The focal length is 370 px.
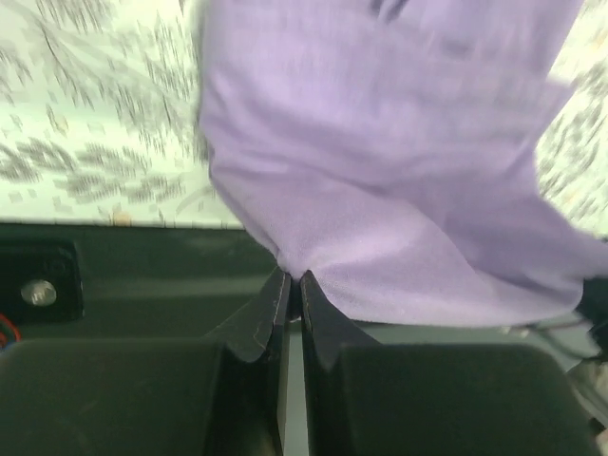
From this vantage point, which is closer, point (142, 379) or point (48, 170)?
point (142, 379)

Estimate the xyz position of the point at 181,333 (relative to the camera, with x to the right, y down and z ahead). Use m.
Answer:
(-0.098, 0.087, 0.317)

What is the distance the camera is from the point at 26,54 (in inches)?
6.82

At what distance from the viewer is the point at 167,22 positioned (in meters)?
0.18

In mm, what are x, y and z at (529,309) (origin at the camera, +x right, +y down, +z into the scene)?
(143, 48, 226)

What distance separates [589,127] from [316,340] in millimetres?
350

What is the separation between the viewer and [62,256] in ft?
0.79

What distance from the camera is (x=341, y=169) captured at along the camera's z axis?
25.4cm

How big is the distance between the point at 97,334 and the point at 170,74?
0.687 ft

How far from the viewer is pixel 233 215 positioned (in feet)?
0.85

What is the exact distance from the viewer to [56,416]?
2.9cm

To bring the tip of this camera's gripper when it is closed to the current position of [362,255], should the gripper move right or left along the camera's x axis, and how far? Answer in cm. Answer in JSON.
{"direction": "right", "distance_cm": 3.5}

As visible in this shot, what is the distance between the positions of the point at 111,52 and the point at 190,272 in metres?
0.15

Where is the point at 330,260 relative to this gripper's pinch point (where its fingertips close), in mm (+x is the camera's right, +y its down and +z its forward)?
(18, -4, 32)

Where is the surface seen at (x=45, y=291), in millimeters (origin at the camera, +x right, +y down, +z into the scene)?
(-170, 40, 249)

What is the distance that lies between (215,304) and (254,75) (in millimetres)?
184

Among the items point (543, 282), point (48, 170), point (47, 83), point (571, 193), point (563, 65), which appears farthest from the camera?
point (571, 193)

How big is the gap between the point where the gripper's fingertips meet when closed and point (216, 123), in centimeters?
11.1

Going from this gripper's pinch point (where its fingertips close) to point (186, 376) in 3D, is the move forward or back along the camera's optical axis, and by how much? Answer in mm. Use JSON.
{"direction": "back", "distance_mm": 113}

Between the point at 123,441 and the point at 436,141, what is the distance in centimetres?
26.7

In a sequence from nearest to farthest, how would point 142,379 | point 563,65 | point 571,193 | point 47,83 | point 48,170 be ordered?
1. point 142,379
2. point 47,83
3. point 48,170
4. point 563,65
5. point 571,193

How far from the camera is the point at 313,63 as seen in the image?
0.688ft

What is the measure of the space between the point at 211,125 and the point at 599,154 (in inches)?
13.51

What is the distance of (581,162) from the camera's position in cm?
33.1

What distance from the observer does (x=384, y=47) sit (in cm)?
21.5

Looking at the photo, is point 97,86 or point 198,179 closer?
point 97,86
